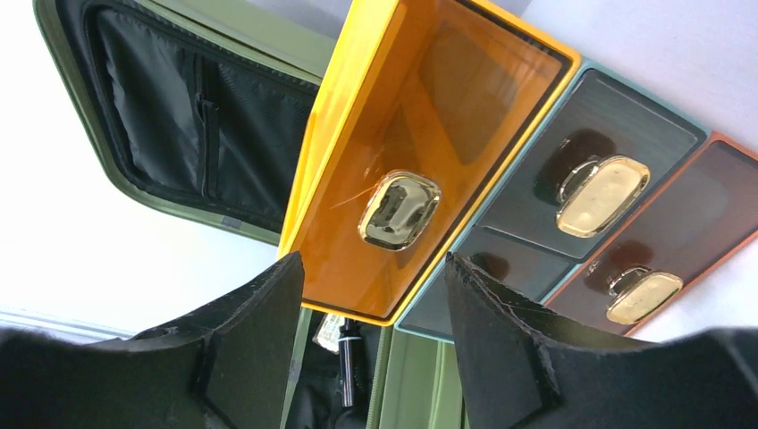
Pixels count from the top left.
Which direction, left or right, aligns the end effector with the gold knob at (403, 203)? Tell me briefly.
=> Right, as far as I can tell.
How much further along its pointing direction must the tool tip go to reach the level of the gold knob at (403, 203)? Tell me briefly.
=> Estimated 0.9 inches.
